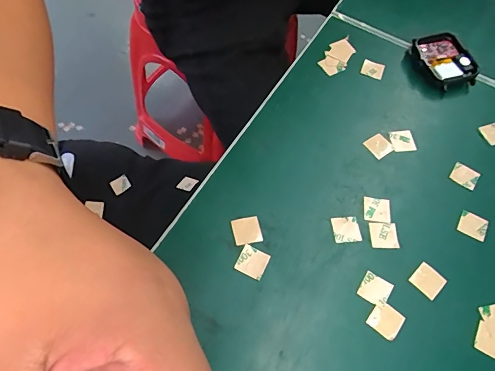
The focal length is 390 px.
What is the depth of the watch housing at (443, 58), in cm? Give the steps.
Edge pixels: (412, 62), (476, 62)
Physical size ~ 4.7 cm
Apparent size = 476 - 412 = 64 px
Distance from the camera = focal length * physical size / apparent size = 390 * 4.7 / 64 = 28.6 cm
